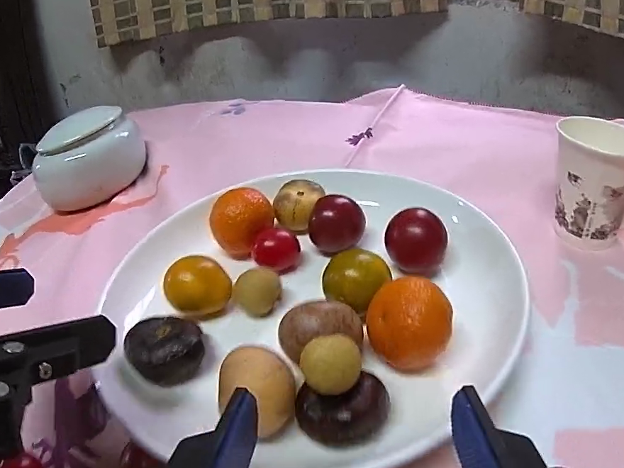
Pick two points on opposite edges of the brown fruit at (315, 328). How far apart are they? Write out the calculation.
True size ~ 4.0 cm
Edge pixels: (279, 338), (359, 318)
Size in pixels = sqrt((359 - 279)**2 + (338 - 318)**2) = 82 px
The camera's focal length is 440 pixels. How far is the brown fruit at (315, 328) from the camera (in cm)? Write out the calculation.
Depth = focal length * true size / size in pixels = 440 * 4.0 / 82 = 21.5 cm
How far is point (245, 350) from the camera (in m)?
0.185
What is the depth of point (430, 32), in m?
0.808
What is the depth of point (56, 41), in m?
1.011
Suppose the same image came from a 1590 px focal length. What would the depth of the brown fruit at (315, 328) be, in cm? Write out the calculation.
Depth = focal length * true size / size in pixels = 1590 * 4.0 / 82 = 77.6 cm
